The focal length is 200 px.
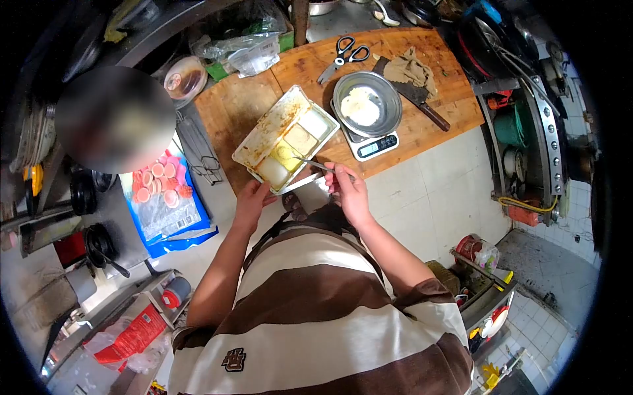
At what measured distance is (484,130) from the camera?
108.7cm

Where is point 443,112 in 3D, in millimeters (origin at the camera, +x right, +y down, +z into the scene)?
(444, -289, 449)

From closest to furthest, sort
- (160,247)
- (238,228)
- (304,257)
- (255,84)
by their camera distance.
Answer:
(304,257) < (238,228) < (255,84) < (160,247)

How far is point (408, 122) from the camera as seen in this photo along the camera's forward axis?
1.526 ft

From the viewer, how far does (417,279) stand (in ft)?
1.055

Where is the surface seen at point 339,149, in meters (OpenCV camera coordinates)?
(0.103, -0.143, 0.480)

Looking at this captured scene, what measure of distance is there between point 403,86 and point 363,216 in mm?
405

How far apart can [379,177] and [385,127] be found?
35.15 inches

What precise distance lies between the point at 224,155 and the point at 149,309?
1.237 meters

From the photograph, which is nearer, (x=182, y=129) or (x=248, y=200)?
(x=248, y=200)

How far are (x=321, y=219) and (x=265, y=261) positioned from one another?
1.681 ft

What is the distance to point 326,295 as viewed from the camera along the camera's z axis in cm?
26.1

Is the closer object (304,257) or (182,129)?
(304,257)

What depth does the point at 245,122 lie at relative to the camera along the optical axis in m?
0.469

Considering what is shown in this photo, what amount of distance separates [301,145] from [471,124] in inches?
23.35

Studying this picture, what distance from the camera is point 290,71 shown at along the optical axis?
17.32 inches

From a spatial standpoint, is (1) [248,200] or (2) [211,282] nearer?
(2) [211,282]

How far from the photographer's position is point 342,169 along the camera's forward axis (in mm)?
368

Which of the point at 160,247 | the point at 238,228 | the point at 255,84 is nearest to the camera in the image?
the point at 238,228

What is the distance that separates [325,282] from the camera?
0.282 meters

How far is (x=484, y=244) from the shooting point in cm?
101.5

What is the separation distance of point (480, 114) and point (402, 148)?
408mm

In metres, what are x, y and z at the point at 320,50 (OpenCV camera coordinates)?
(0.061, -0.429, 0.430)
